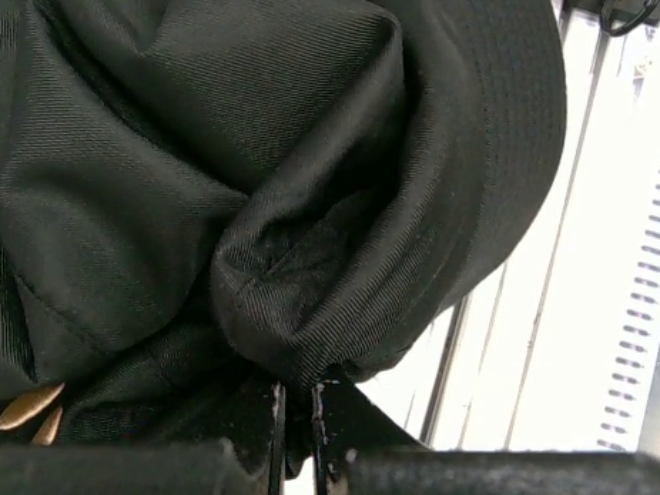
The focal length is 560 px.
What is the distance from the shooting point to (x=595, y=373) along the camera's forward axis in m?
0.36

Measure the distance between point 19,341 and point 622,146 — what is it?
0.38 metres

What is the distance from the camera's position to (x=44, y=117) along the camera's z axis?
129 millimetres

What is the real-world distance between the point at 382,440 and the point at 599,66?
384 mm

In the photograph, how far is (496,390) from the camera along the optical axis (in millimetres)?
354

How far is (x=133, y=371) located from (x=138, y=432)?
0.02 meters

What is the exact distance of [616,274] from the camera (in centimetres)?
37.2

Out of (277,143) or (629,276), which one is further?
(629,276)

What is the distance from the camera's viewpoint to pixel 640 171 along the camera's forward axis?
0.38 meters

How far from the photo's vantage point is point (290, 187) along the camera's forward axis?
125 millimetres

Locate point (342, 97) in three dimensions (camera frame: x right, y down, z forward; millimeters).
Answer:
(2, -34, 130)

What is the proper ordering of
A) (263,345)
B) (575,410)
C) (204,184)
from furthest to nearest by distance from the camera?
1. (575,410)
2. (204,184)
3. (263,345)

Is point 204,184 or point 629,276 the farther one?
point 629,276

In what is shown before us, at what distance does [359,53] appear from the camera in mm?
131

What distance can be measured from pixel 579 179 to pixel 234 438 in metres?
0.35

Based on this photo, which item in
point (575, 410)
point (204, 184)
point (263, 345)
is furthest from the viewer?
point (575, 410)

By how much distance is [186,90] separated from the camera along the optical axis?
130mm

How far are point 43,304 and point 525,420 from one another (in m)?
0.30

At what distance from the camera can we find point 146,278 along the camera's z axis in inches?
5.48

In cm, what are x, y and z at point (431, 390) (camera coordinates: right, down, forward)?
(6.2, 8.9, 35.2)

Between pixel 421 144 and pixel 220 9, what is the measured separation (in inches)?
2.21

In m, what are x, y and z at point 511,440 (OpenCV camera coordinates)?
(0.111, 0.119, 0.349)

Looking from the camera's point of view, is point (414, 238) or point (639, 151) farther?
point (639, 151)
